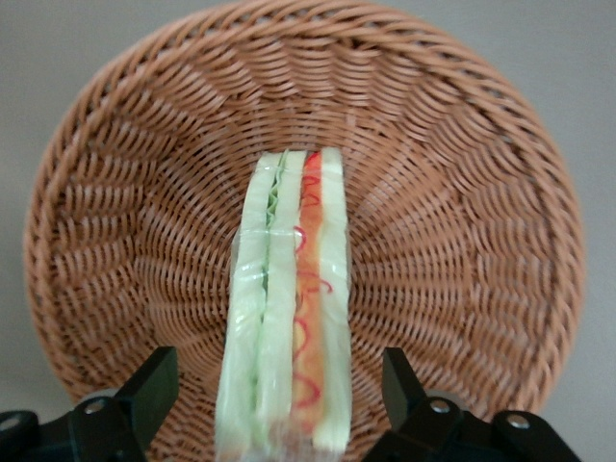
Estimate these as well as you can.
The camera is 23.6 cm above the table.
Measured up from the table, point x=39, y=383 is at 0.0 cm.
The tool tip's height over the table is 9.1 cm.
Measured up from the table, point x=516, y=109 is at 5.3 cm.
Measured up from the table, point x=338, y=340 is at 10.2 cm.
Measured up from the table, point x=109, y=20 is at 0.0 cm.
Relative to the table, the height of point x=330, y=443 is 12.7 cm.
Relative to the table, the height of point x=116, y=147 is 3.9 cm.
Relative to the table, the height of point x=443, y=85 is 4.7 cm.
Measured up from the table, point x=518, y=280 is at 3.5 cm.
